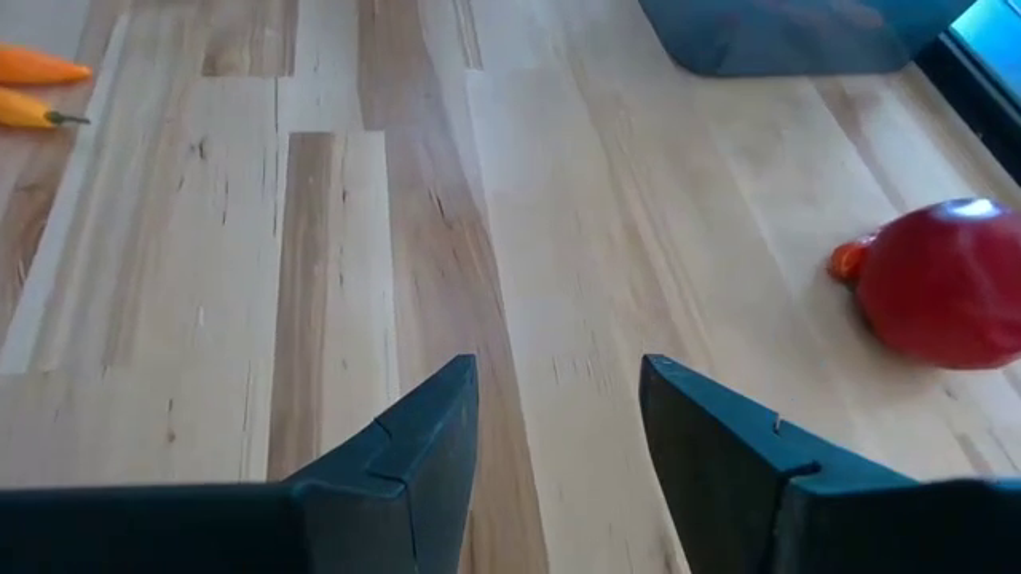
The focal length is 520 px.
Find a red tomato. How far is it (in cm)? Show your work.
Pixel: (937, 294)
Endpoints: (938, 204), (938, 365)
Span in pixels = 365 - 204 = 161 px
Actual span ≈ 6.6 cm
Depth = focal length × actual span / span in pixels = 520 × 6.6 / 161 = 21.3 cm
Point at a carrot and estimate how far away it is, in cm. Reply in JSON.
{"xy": [29, 66], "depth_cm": 22.9}
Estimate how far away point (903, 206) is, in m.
0.281
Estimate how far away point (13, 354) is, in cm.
17.5
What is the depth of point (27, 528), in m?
0.034
